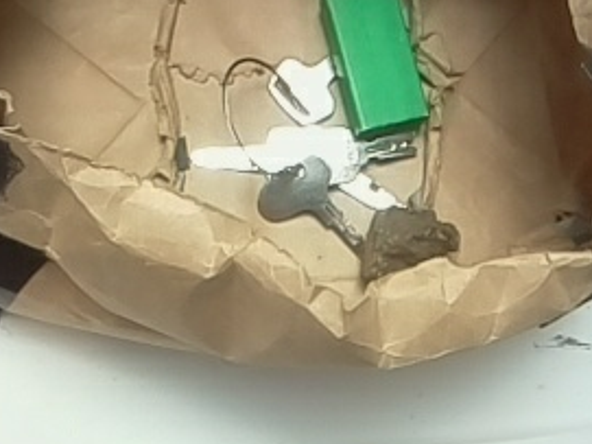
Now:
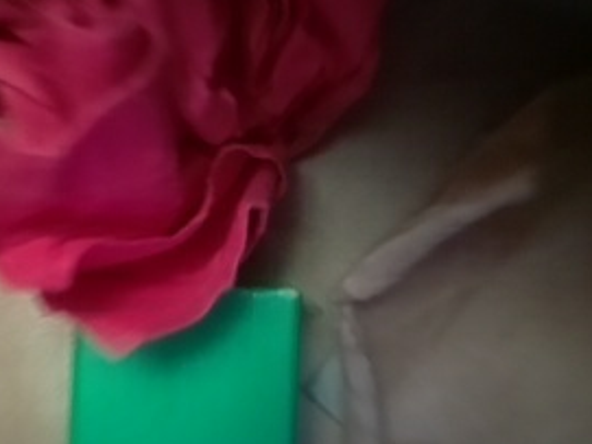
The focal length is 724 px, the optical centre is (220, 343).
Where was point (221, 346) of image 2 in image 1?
out of view
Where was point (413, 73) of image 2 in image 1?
out of view
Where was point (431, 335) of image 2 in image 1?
out of view
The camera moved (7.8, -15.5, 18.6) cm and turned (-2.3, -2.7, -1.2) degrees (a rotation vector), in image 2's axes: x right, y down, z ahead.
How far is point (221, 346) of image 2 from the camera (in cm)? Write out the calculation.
Same point in image 1: out of view, so can't triangulate
Depth by eye: about 9.3 cm
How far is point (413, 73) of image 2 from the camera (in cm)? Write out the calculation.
Same point in image 1: out of view, so can't triangulate
Depth by eye: about 10.6 cm
